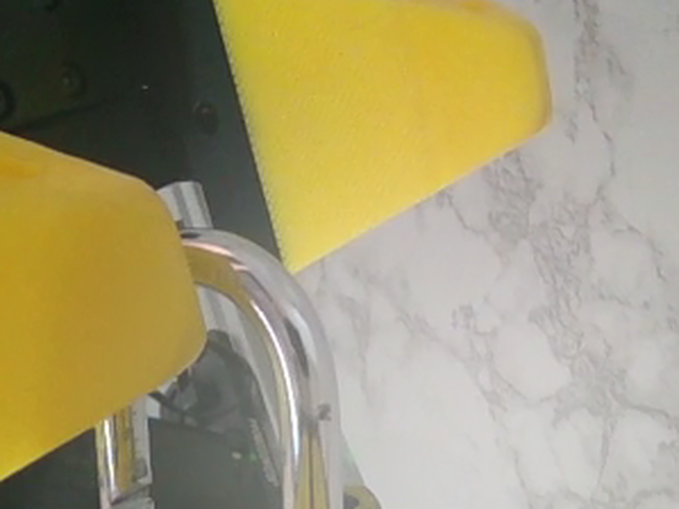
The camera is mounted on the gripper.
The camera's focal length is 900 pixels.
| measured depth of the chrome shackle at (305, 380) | 7 centimetres. |
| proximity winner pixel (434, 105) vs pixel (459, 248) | Pixel (434, 105). |
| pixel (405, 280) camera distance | 40 centimetres. |
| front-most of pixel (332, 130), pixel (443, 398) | Pixel (332, 130). |
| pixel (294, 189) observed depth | 16 centimetres. |
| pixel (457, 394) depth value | 35 centimetres. |
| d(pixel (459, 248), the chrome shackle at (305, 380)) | 31 centimetres. |
